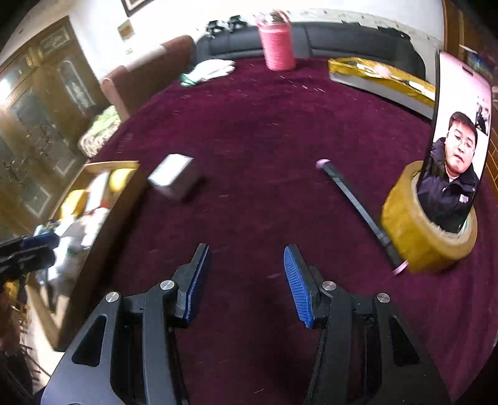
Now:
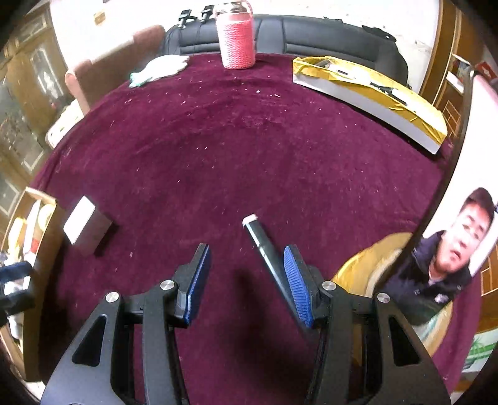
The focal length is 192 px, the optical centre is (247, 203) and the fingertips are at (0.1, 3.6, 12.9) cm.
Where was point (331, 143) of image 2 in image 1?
[368, 121]
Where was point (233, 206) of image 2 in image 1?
[306, 158]
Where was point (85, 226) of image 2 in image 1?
[178, 176]
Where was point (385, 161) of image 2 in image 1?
[409, 133]
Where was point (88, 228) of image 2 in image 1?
[179, 178]
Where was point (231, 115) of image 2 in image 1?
[288, 103]
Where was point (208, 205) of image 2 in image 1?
[287, 158]
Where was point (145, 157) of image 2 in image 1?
[222, 132]
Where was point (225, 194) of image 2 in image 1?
[298, 151]
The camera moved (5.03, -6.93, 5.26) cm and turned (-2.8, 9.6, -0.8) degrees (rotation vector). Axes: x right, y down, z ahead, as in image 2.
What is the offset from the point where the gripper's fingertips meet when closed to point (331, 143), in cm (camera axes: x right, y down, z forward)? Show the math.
In image 1: (368, 121)
Lens distortion: too large to triangulate
Depth: about 21.7 cm
Right of the camera: about 10.7 cm
Down from the camera: about -7.6 cm
From the fingertips = (right, down, depth) - fingertips = (10.7, -7.6, 21.7) - (0.1, 3.6, 12.9) = (10.6, -11.2, 8.8) cm
Between the fingers? no
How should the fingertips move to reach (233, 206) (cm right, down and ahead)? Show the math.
In image 1: (306, 158)
Lens distortion: small
Without the rotation = (306, 158) rotated by (2.8, -9.6, 0.8) degrees = (273, 150)
Disparity in y = 150 - 206 = -56 px
Pixels from centre = 150 - 203 = -53 px
Depth = (focal length * move down - pixels from centre * move ahead) / disparity = (192 * (-6.93) - (-53) * 5.26) / (-56) = (-1330.56 - (-278.78)) / (-56) = -1051.78 / (-56) = 18.8 cm
Right of the camera = (x - centre x) * depth / focal length = (233 - 247) * 18.8 / 192 = -1.4 cm
Down from the camera = (y - centre y) * depth / focal length = (206 - 203) * 18.8 / 192 = 0.3 cm
From the fingertips = (right, down, depth) - fingertips = (-1.4, 0.3, 18.8) - (0.1, 3.6, 12.9) = (-1.5, -3.3, 5.9) cm
Between the fingers? no
